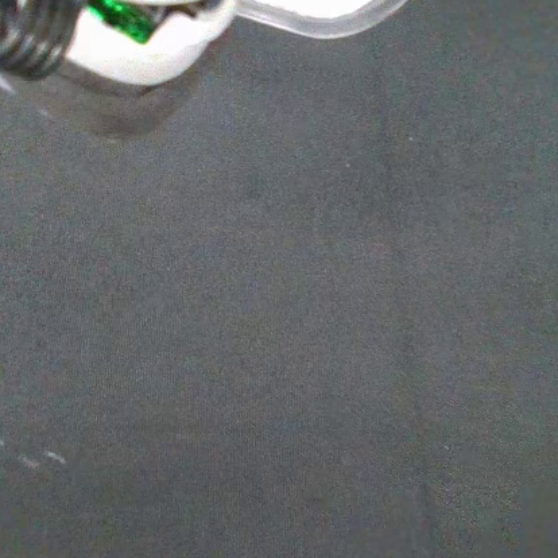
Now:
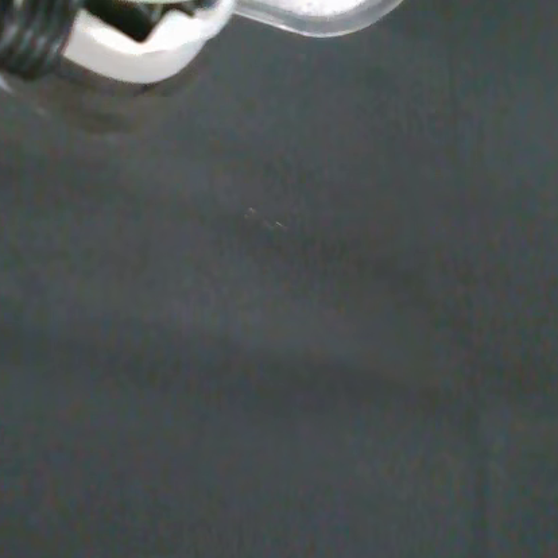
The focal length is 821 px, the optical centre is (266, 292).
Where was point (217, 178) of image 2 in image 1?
out of view
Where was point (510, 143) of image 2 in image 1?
[487, 198]
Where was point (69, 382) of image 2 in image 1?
out of view
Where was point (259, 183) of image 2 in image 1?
[26, 389]
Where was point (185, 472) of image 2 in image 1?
out of view
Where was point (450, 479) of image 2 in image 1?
out of view
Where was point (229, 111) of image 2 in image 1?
out of view
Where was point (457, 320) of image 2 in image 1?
out of view
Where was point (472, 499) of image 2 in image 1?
out of view
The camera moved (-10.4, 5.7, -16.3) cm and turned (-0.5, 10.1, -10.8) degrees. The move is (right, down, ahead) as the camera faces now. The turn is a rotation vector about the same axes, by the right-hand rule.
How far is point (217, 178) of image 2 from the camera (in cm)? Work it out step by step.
In image 1: out of view, so can't triangulate
Depth ≈ 36.5 cm
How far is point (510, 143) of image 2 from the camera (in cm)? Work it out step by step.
In image 1: (487, 198)
Lens distortion: small
With the camera's turn undone = (487, 198) rotated by (0.5, -10.1, 10.8) degrees = (352, 222)
Disparity in x = 352 - 510 = -158 px
Pixels from centre = 352 - 266 = 86 px
Depth = (focal length × move right - pixels from centre × move ahead) / disparity = (821 × (-10.4) - 86 × (-16.3)) / (-158) = (-8538.4 - (-1401.8)) / (-158) = -7136.6 / (-158) = 45.2 cm
